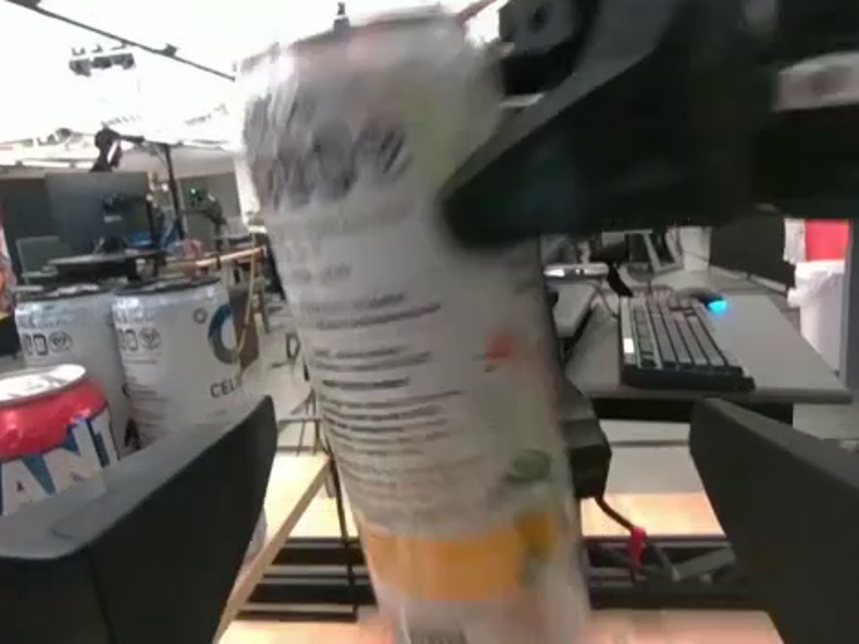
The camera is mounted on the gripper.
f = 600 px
Input: Which word, left or right, makes 'the white can @ (171, 312) is not to the ___ of the gripper' false from the camera's view?
a: right b: left
Output: b
Input: If you scanned the image starting at its left edge, which would you reach last, the tall can @ (419, 312) or the white can @ (171, 312)?
a: the tall can b: the white can
Output: a
Input: In a depth image where larger numbers mean farther from the camera, which would have the smaller value, the white can @ (171, 312) or the tall can @ (419, 312)?
a: the tall can b: the white can
Output: a
